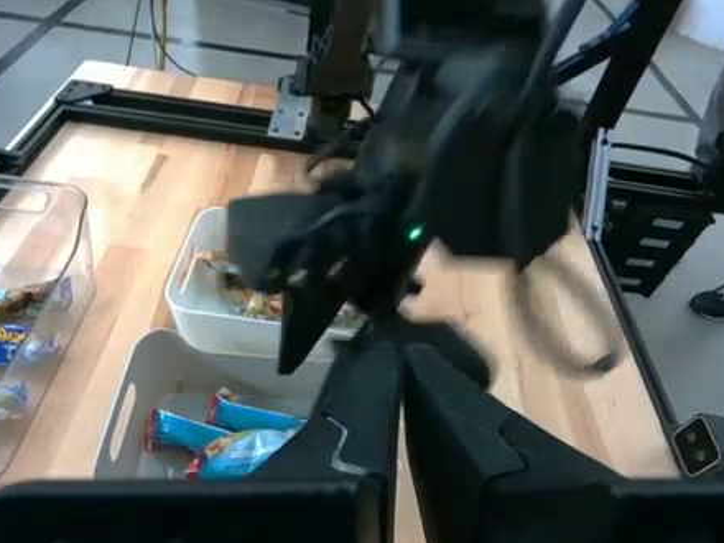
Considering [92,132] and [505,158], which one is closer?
[505,158]

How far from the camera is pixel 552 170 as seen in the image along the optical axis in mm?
192

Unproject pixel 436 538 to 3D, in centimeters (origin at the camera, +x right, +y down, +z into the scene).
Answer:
(1.1, 4.0, 8.0)

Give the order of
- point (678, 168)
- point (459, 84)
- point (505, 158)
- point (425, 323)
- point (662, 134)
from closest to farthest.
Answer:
point (505, 158) < point (459, 84) < point (425, 323) < point (678, 168) < point (662, 134)

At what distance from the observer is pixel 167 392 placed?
43.7 centimetres

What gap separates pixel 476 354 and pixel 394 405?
19.1 centimetres

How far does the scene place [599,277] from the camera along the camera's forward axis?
662mm

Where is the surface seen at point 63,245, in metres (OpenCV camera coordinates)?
(-0.322, -0.027, 0.565)

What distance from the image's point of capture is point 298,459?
0.201 ft

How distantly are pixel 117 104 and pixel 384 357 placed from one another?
2.584 ft

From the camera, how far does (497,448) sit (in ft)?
0.212

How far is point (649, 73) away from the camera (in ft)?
11.030

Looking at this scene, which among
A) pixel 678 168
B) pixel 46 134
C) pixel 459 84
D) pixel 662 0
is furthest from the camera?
pixel 678 168

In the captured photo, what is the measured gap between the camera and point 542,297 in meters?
0.618

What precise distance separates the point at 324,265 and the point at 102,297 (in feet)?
1.188

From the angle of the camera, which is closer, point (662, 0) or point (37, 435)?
point (37, 435)

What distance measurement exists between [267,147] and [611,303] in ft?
1.610

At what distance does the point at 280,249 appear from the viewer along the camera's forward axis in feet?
0.770

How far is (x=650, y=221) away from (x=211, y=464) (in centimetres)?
73.1

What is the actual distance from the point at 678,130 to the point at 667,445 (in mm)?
2891

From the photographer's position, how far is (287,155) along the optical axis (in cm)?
74.4

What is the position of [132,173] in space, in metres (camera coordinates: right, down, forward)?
(-0.290, -0.124, 0.666)

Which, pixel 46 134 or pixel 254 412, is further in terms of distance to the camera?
pixel 46 134
